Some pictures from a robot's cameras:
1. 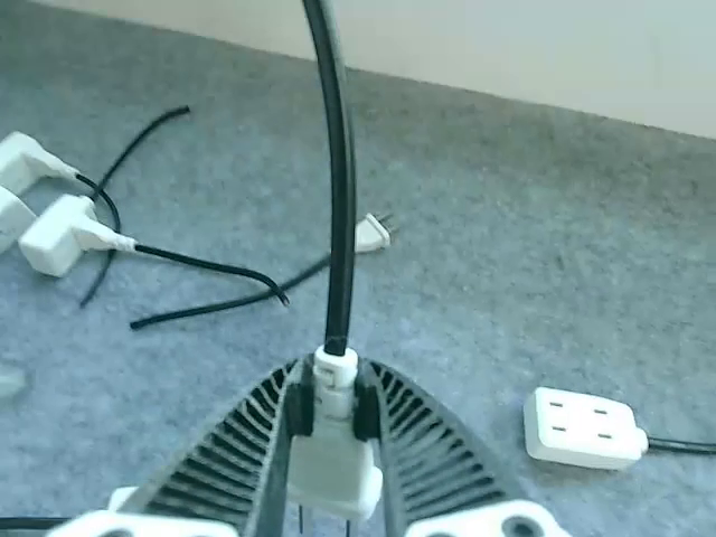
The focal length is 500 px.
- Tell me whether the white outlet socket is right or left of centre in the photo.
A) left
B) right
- B
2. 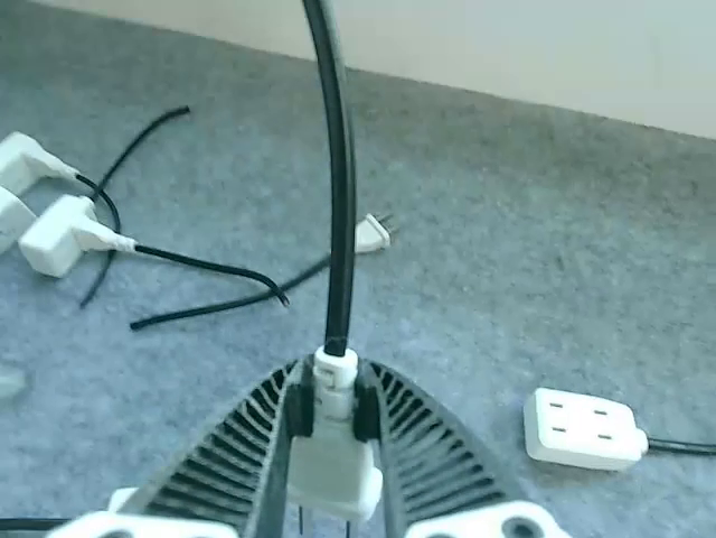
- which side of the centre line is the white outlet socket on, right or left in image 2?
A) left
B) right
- B
